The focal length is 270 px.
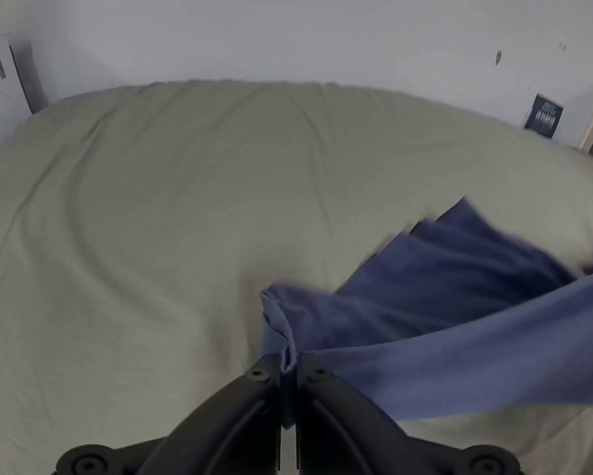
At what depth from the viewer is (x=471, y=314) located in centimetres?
22.5

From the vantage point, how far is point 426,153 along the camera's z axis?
0.421m

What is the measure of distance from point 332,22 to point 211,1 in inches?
13.07

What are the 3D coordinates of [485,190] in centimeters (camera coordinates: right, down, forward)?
(30.1, -7.4, 36.8)

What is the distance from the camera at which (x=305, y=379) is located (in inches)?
3.32

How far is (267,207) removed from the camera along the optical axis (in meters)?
0.305

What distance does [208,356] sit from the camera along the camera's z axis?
0.639ft

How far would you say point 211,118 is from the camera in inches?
17.88

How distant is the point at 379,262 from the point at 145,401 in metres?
0.237

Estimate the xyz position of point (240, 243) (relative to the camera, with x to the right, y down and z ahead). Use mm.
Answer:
(-55, 6, 269)

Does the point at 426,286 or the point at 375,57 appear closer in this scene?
the point at 426,286

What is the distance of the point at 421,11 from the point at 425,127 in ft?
1.307

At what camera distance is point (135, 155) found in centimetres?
36.7

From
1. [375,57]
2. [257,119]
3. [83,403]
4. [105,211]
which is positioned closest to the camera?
[83,403]

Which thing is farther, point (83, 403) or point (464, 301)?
point (464, 301)

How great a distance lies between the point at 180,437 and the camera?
2.05 inches

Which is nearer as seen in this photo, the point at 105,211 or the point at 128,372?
the point at 128,372

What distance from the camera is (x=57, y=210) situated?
0.281m

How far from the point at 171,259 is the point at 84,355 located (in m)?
0.126

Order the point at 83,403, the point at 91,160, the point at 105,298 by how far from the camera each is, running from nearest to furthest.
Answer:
the point at 83,403, the point at 105,298, the point at 91,160

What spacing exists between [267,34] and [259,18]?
0.171 feet

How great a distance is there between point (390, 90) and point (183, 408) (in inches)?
34.08

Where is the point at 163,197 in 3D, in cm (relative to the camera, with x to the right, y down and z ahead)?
(-16.1, -4.9, 30.7)
